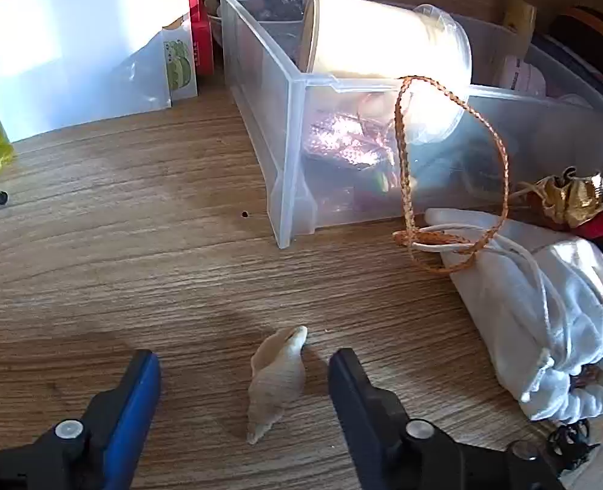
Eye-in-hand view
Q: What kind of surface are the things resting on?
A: They are resting on a brown surface with a wood grain pattern.
Q: From the camera's point of view, is the spot at <199, 121> or the spot at <271, 425> farther away?
A: the spot at <199, 121>
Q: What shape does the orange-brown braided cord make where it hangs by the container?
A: It makes a tall, rounded loop.
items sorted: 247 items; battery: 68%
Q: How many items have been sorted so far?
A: 247 items
Q: How much deeper does the spot at <170, 187> sit in the image than the pale spiral seashell at pixel <277, 381>?
A: 7.4 centimeters
Q: Tell me how far it is between the pale spiral seashell at pixel <277, 381> and the white drawstring bag at pixel <548, 320>.
A: 8.9 centimeters
Q: Tell me how much more distant the spot at <405, 5> is than the white drawstring bag at pixel <548, 320>.
A: 24.5 centimeters
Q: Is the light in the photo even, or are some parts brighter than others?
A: The light is uneven, with bright sunlit areas and darker shadows.
